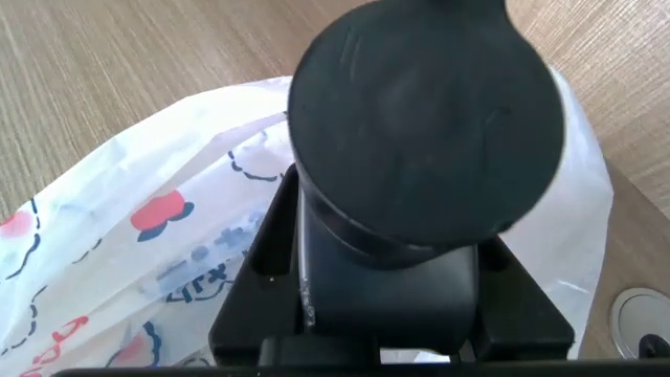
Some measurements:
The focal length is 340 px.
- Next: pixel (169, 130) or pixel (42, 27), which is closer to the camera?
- Pixel (169, 130)
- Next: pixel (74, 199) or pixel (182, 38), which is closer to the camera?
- Pixel (74, 199)
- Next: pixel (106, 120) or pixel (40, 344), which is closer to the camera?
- Pixel (40, 344)
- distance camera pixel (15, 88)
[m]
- 0.251 m
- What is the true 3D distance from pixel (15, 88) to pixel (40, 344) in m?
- 0.205 m
